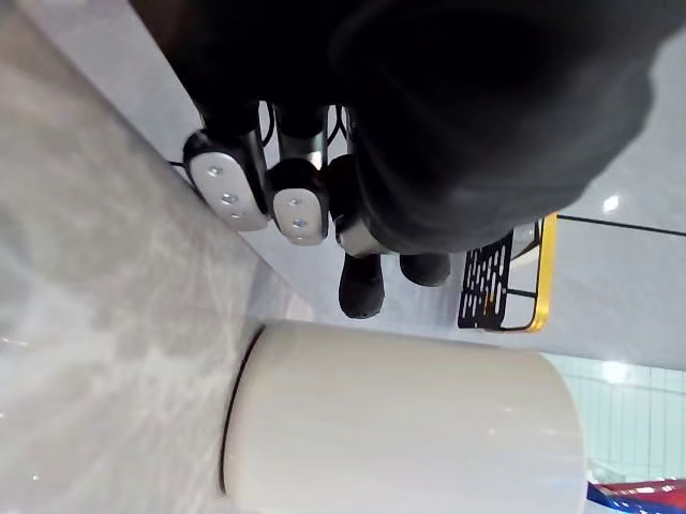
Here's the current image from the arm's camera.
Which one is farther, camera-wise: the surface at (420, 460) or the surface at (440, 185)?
The surface at (420, 460)

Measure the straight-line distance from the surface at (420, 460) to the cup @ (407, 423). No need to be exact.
0.01 metres

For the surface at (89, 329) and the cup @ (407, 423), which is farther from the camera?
The cup @ (407, 423)

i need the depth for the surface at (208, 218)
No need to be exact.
0.09 metres

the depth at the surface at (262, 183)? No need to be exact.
0.10 metres

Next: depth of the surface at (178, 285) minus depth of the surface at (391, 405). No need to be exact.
-0.03 metres

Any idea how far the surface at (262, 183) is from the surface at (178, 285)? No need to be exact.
0.05 metres

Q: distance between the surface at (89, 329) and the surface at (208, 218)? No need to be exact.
0.04 metres

